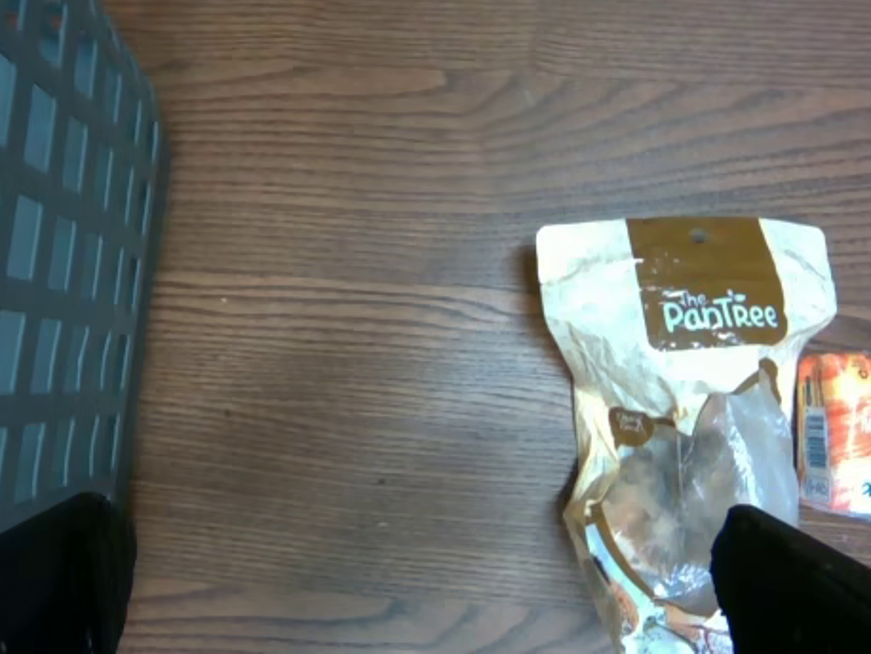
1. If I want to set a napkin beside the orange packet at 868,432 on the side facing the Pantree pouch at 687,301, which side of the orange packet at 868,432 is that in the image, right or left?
Left.
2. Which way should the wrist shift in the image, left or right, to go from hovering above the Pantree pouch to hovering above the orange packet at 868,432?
Right.
